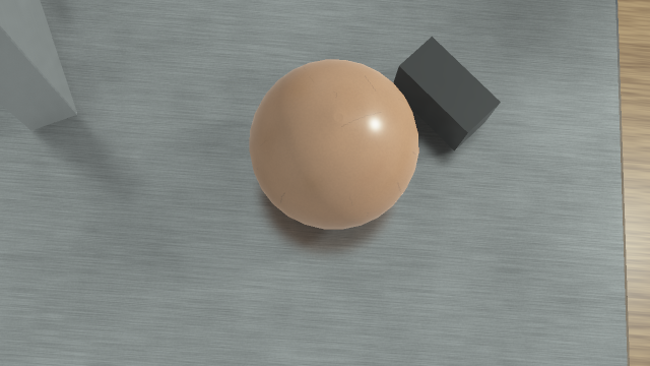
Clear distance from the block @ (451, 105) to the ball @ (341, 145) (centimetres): 1.4 centimetres
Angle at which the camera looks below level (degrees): 76 deg
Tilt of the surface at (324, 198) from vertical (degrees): 38 deg
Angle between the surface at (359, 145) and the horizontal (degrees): 23 deg
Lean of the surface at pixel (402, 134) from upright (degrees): 42 deg
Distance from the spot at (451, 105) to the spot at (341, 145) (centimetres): 7.4 centimetres
